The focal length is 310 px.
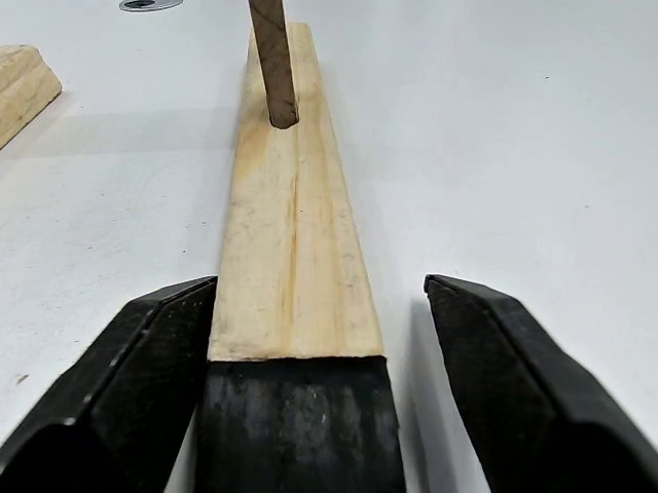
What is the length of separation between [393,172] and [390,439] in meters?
0.12

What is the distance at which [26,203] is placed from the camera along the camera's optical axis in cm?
13.7

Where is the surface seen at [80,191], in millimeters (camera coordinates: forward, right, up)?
(140, -109, 34)

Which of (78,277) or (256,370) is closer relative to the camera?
(256,370)

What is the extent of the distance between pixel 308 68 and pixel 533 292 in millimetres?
141

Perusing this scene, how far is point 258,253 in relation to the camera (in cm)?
8.5

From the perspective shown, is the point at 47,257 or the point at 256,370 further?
the point at 47,257

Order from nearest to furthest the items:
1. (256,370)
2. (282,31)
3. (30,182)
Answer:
(256,370) → (282,31) → (30,182)

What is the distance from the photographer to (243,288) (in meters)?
0.08

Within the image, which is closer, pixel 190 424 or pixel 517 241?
pixel 190 424

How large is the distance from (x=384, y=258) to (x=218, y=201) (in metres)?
0.08

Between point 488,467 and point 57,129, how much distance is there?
0.24 m

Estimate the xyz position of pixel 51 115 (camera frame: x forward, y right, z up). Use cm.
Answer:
(18.0, -15.9, 8.8)

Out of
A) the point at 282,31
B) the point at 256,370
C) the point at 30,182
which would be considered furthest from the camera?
the point at 30,182

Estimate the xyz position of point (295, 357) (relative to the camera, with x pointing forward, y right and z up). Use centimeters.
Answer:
(6.9, -0.6, -2.0)

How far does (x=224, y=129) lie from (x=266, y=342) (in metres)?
0.14

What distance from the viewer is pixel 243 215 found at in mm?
94

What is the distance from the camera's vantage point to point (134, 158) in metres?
0.15

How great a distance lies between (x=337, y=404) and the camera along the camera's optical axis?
65 millimetres

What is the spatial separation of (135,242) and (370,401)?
0.11 m

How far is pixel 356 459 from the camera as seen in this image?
6.1cm

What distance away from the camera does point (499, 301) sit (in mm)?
66

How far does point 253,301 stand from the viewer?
0.248 feet
